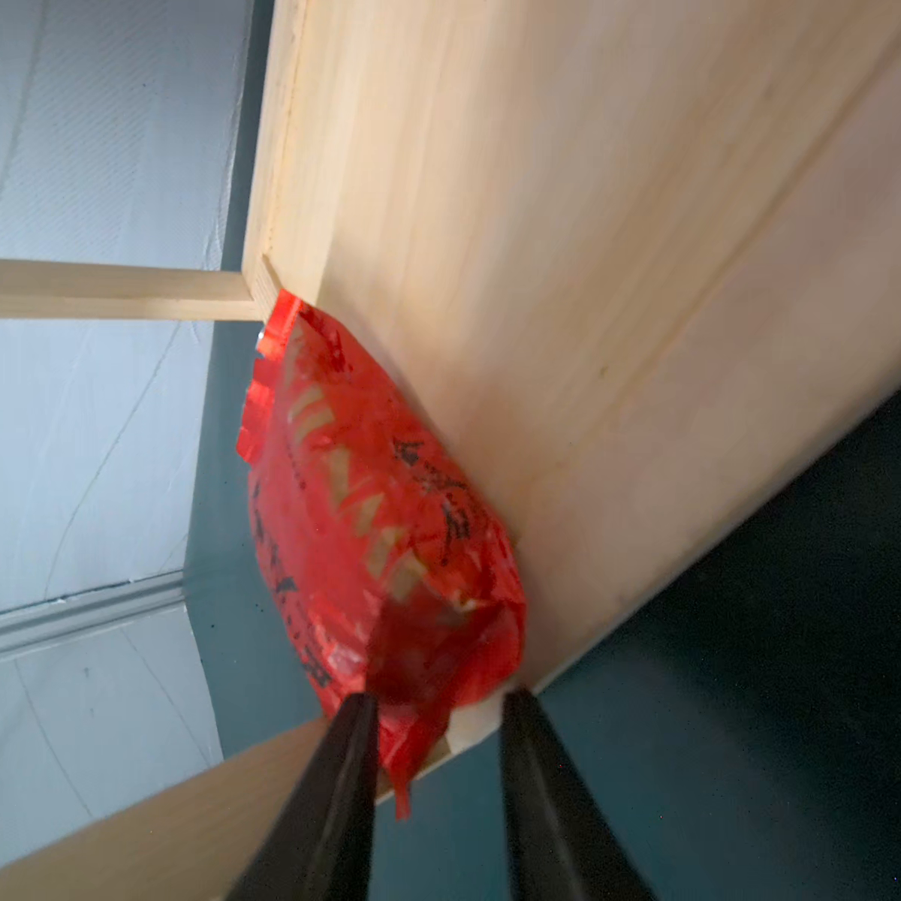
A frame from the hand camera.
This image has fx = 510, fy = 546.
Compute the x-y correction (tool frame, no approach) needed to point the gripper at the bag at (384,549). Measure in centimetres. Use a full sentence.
Centering the claw on the bag at (384,549) means moving it 0.7 cm to the left and 3.3 cm up.
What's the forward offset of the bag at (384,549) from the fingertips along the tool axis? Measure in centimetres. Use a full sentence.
The forward distance from the fingertips along the tool axis to the bag at (384,549) is 0.8 cm.
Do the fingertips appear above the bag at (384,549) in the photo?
No.
